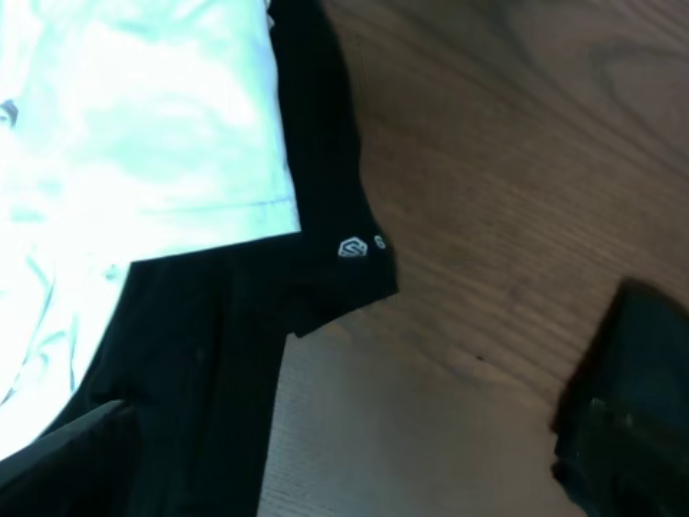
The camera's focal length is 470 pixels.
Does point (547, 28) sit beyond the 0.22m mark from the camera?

yes

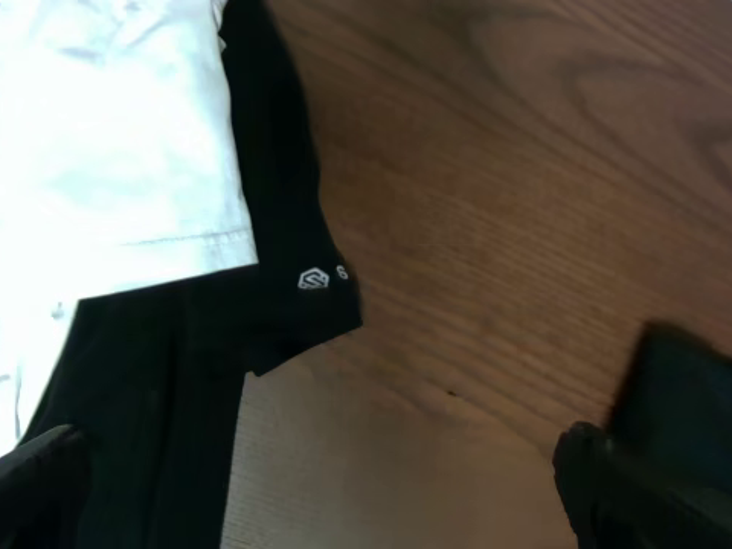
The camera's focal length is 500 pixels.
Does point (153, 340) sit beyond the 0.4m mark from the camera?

no

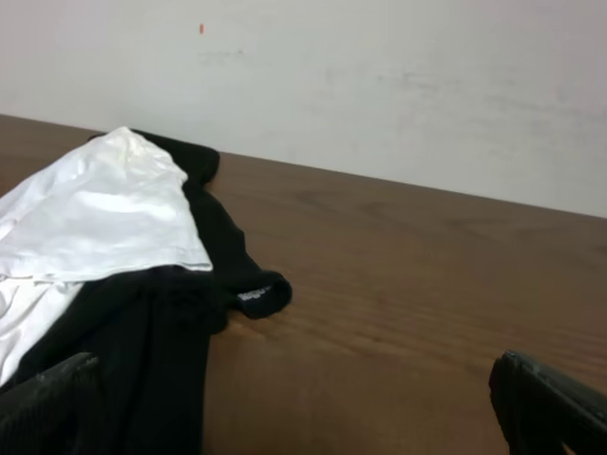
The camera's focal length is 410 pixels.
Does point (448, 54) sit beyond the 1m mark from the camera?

no

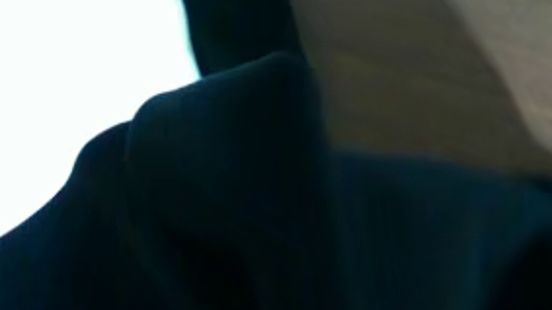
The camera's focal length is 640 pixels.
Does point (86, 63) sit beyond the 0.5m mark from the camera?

no

